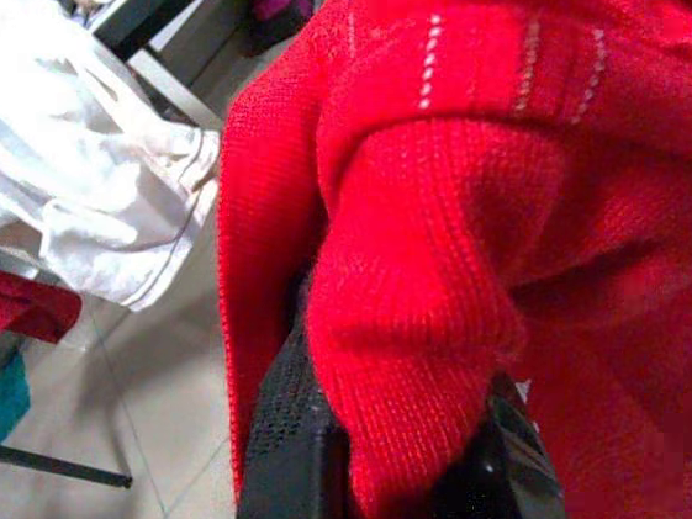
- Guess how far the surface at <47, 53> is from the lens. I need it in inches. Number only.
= 12.8
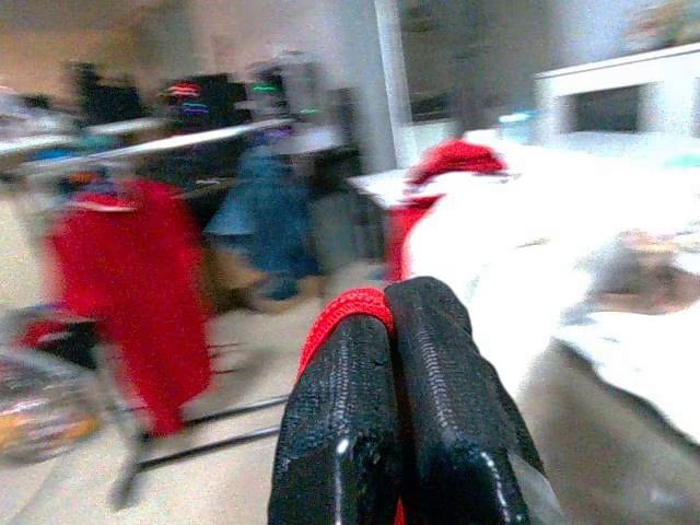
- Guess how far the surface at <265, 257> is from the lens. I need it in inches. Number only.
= 41.7
